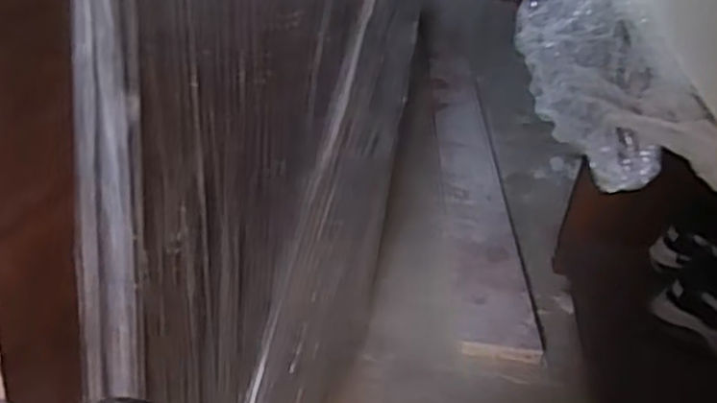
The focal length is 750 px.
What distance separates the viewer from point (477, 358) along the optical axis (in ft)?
3.04

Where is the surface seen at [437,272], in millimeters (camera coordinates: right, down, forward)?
(112, 99, 1063)

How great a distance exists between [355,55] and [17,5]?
356 millimetres

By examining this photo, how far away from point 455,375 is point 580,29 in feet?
1.67

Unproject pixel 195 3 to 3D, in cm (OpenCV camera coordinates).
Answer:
(-6.2, -7.5, 28.6)

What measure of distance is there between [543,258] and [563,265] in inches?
2.03

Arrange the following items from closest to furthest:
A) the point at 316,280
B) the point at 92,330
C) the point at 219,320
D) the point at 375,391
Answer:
the point at 92,330 < the point at 219,320 < the point at 316,280 < the point at 375,391

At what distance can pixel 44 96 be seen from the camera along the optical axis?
210mm

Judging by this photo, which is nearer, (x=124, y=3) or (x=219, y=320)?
(x=124, y=3)

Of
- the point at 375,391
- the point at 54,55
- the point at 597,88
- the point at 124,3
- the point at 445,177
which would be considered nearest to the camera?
the point at 54,55

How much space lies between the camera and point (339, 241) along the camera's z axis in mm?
650

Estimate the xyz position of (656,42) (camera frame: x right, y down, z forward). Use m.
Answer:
(0.173, -0.092, 0.437)

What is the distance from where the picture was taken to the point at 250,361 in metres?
0.48

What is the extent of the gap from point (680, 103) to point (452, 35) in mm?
1732

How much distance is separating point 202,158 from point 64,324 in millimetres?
97

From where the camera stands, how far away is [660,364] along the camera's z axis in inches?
36.63

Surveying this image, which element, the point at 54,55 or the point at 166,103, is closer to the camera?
the point at 54,55

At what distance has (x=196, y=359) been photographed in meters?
0.38

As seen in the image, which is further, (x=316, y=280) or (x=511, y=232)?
(x=511, y=232)

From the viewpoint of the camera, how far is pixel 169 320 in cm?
33.4

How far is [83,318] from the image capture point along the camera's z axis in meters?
0.26

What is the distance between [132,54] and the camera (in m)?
0.24

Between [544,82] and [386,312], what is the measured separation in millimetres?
542
